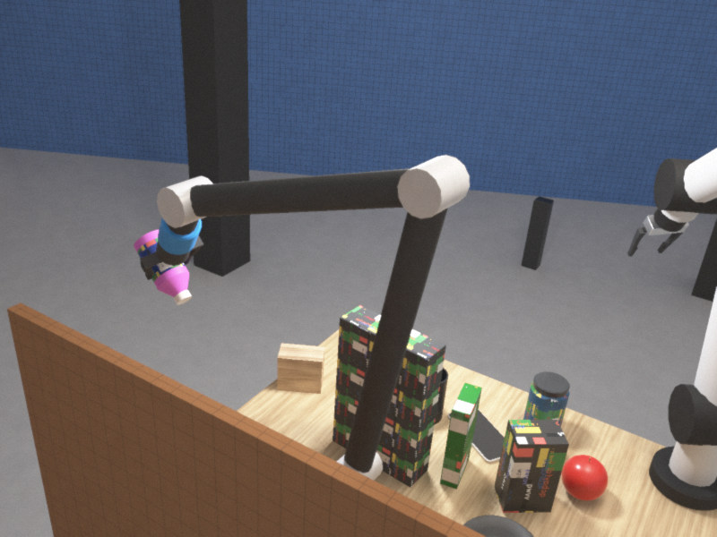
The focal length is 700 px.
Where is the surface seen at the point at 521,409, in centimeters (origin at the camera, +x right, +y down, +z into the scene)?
(35.6, 30.9, 152.8)

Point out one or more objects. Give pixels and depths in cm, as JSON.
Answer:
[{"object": "block", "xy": [300, 368], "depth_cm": 150.3}, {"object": "bottle", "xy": [165, 272], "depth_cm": 127.9}, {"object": "box", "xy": [460, 435], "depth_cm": 125.1}]

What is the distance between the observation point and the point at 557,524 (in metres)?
1.250

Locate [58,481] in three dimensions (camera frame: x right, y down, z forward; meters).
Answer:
(-0.446, 0.317, 1.039)

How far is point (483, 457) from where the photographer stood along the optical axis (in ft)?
4.526

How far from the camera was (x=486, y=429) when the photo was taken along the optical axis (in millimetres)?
1451

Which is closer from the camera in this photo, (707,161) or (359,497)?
(359,497)

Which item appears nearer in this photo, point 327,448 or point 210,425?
point 210,425

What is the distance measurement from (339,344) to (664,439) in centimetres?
165.2

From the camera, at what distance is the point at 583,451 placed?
4.666 feet

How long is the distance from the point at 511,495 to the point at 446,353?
157.1cm

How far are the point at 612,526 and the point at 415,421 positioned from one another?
40.5cm

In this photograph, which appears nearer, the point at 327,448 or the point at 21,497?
the point at 327,448

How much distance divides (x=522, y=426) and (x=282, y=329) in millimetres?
1768

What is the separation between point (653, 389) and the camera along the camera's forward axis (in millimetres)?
2687

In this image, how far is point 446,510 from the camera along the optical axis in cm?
126.2

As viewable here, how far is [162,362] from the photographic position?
2.642m

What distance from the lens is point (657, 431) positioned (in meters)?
2.469
